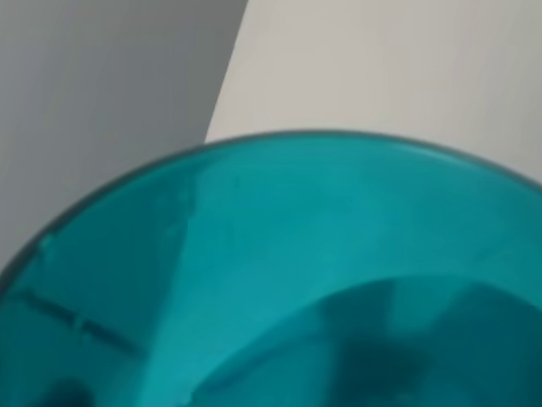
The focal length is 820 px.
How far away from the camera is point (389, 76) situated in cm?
30.8

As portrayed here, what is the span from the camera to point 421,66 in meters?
0.302

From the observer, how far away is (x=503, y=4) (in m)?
0.292

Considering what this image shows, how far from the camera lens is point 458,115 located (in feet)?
0.929

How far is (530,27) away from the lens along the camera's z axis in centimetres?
28.1

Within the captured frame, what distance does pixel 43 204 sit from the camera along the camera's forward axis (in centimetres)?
43.0

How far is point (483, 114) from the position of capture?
27.7 cm

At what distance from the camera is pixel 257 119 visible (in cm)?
33.9

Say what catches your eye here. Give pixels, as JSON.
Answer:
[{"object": "teal cup", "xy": [288, 319]}]
